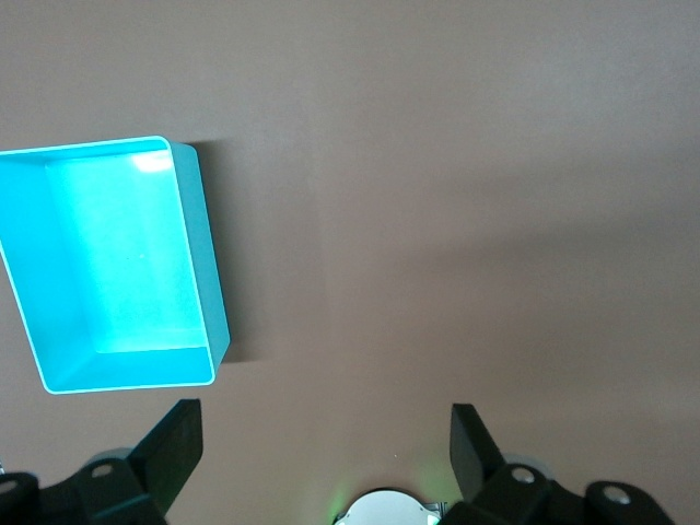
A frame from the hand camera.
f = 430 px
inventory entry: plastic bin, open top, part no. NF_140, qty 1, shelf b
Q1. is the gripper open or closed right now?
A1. it's open

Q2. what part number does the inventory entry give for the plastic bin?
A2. the part number listed is NF_140.

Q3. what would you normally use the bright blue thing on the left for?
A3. it's normally used for holding or storing small items.

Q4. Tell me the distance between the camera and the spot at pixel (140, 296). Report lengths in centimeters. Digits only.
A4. 64.4

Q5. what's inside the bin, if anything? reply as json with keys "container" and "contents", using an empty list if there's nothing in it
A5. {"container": "bin", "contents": []}

